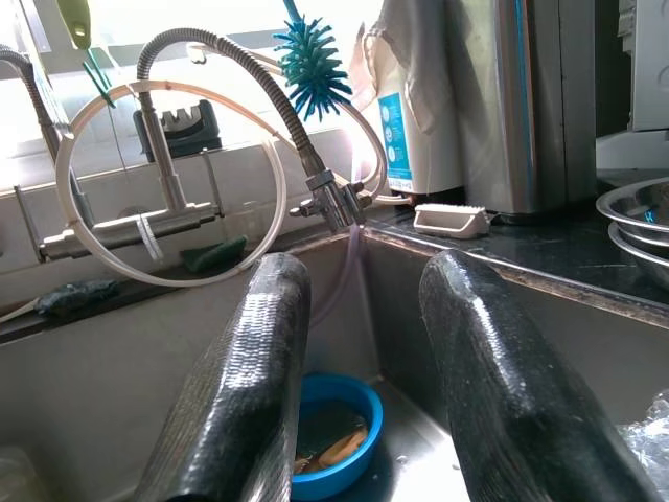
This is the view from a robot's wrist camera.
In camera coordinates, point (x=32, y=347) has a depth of forty-one centimetres.
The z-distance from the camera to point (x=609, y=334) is twenty-five centimetres.
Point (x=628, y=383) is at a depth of twenty-four centimetres.
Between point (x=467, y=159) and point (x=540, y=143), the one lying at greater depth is point (x=467, y=159).
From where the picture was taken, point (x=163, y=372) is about forty-six centimetres away.
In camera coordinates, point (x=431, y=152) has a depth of forty-six centimetres.
